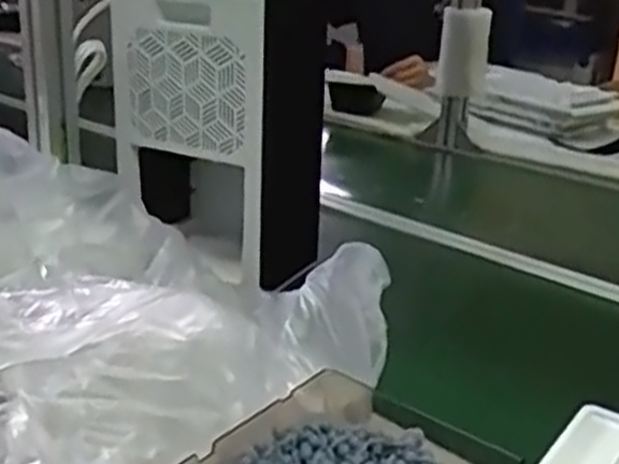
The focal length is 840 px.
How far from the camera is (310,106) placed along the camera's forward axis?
3.269 ft

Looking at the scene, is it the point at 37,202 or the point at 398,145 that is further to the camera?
the point at 398,145

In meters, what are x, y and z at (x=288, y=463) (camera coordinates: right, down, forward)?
(-0.013, 0.136, 0.499)

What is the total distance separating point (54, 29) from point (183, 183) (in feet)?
0.895

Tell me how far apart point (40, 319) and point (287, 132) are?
17.89 inches

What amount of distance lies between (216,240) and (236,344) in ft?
1.888

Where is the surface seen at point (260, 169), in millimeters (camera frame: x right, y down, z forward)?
(-55, -70, 941)

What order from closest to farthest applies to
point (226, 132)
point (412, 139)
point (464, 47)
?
point (226, 132)
point (464, 47)
point (412, 139)

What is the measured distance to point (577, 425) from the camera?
505mm

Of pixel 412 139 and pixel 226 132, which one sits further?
pixel 412 139

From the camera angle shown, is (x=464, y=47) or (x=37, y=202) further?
(x=464, y=47)

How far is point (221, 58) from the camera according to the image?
0.918m

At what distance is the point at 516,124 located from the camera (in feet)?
5.718

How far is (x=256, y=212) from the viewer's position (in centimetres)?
95.0

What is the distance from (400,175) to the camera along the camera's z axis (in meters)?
1.749

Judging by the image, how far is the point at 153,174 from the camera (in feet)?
3.583

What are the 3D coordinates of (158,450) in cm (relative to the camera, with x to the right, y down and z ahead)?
(-8.5, 12.4, 47.5)

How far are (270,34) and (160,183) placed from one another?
0.992 feet

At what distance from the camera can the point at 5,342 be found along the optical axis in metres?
0.543

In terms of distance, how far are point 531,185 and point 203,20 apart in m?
0.983

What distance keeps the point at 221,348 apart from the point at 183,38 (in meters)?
0.522

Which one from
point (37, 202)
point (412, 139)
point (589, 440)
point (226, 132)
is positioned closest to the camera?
point (589, 440)

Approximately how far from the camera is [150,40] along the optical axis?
956mm
